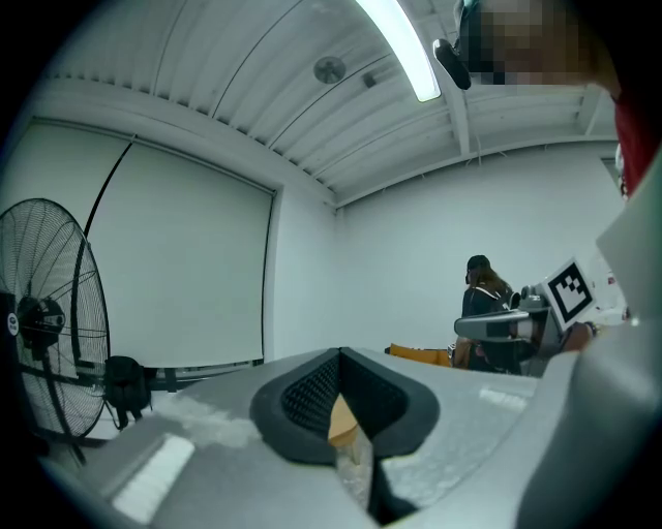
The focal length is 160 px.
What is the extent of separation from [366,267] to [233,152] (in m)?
2.043

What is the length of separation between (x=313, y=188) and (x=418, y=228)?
1.478m

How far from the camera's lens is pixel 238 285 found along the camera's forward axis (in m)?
1.349

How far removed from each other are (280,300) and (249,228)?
0.829 metres

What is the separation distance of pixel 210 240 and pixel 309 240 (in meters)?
1.110

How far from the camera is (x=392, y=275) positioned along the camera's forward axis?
183.1 centimetres

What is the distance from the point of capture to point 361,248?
2146 mm

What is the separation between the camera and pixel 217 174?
50.33 inches

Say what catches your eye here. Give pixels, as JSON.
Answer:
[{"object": "table", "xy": [341, 418]}, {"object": "person", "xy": [481, 309]}]

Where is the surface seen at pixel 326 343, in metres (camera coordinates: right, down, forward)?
(-0.101, 0.978, 1.843)

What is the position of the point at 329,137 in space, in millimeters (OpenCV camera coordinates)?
(-54, -1400, 1421)

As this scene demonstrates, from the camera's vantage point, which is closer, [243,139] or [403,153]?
[243,139]

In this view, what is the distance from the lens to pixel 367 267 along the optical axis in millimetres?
2050

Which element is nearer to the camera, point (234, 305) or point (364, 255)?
point (234, 305)

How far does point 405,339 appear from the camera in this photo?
1.592 m

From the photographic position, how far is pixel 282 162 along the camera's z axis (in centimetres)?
164.9

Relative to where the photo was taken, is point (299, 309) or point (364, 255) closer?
point (299, 309)

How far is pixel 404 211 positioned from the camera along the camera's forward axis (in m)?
1.837
